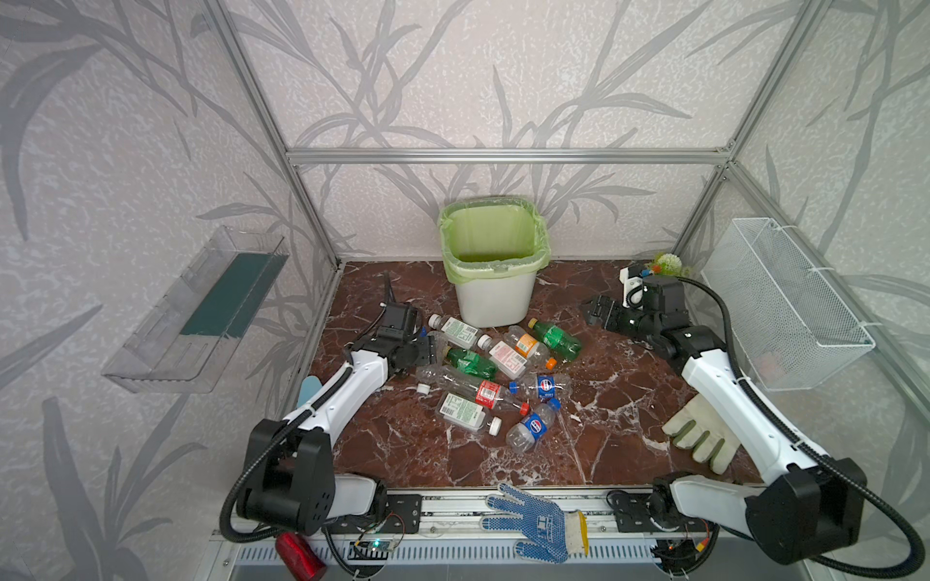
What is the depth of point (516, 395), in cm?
91.7
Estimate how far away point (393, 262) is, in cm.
125.1
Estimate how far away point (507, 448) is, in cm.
83.8
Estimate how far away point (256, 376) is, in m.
0.879
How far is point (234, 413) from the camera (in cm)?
80.2
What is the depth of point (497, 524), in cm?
73.2
